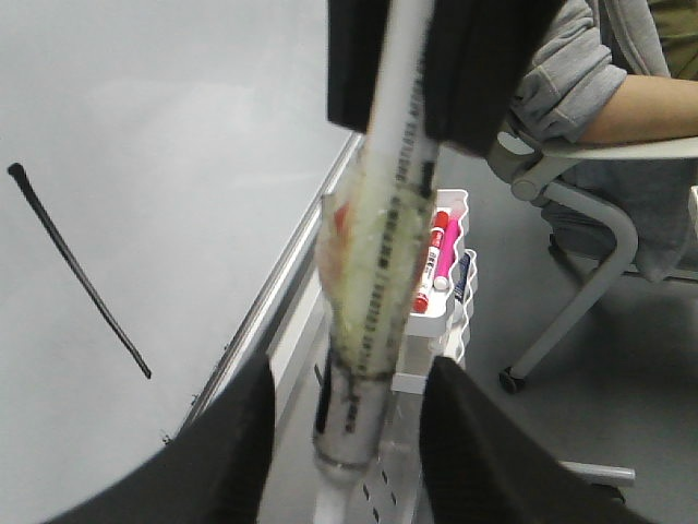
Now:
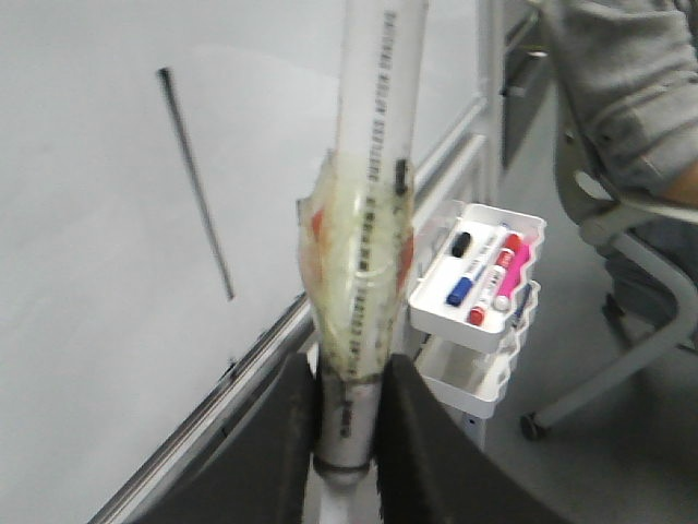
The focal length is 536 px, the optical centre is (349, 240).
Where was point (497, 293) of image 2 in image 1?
[435, 274]
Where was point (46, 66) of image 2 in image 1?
out of view
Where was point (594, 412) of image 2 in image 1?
[564, 350]
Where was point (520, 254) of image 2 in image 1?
[450, 230]
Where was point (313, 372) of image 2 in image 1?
on the gripper
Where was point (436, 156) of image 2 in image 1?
[350, 159]
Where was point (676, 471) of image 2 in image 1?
[648, 389]
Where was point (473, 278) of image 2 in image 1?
hidden
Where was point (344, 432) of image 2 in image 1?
moved
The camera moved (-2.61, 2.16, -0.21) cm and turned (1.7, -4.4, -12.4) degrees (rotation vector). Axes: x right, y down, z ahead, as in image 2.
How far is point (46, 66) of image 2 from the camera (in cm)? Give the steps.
Same point in image 1: out of view, so can't triangulate
Depth ≈ 14.2 cm
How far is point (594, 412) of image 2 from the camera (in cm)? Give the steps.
Same point in image 1: (564, 350)
Lens distortion: small
With the camera's turn undone = (564, 350) rotated by (-1.7, 4.4, 12.4) degrees = (583, 421)
Parallax in x = 583 - 594 = -11 px
Pixels from centre = 583 - 349 = 234 px
Depth = (focal length * move right - pixels from centre * move ahead) / parallax = (536 * (-2.61) - 234 * (-0.21)) / (-11) = (-1398.96 - (-49.14)) / (-11) = -1349.82 / (-11) = 122.7 cm
